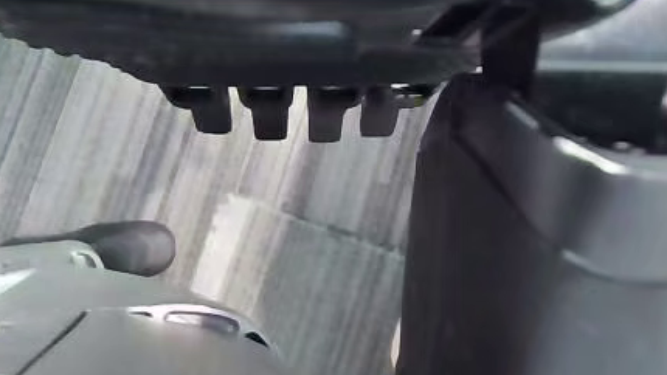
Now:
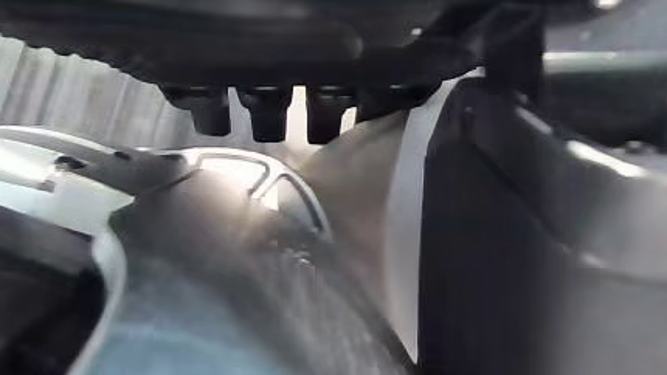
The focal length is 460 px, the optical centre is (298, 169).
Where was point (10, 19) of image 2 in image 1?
on the gripper
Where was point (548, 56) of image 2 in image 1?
moved
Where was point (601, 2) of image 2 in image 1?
moved
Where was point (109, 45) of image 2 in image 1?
on the gripper
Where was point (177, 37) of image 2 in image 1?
on the gripper
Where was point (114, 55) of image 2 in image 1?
on the gripper
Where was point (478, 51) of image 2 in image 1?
on the gripper
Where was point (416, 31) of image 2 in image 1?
on the gripper
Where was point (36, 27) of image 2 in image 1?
on the gripper
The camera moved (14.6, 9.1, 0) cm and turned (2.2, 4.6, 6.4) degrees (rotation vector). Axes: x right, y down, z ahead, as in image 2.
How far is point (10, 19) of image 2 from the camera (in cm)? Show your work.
In image 1: it moves with the camera, so can't triangulate
Estimated depth ~ 6.2 cm
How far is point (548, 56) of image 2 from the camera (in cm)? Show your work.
In image 1: it moved, so can't triangulate
Estimated depth ~ 5.0 cm
